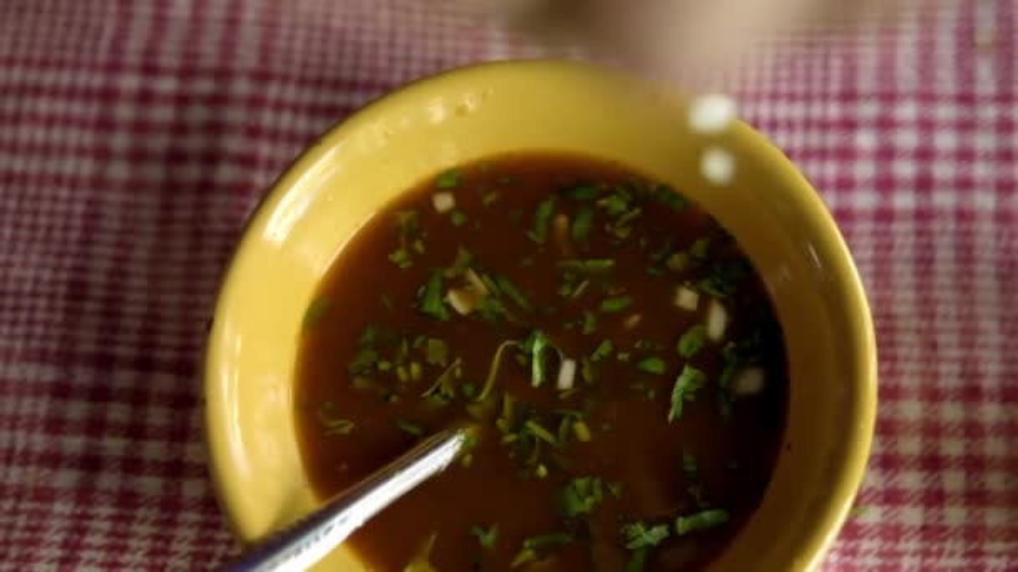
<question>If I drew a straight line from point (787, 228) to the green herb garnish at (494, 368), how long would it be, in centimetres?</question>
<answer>Roughly 6.3 centimetres in a straight line.</answer>
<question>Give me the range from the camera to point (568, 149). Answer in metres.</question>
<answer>Estimated at 0.405 metres.</answer>
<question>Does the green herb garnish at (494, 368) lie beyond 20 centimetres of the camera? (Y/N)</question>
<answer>Y</answer>
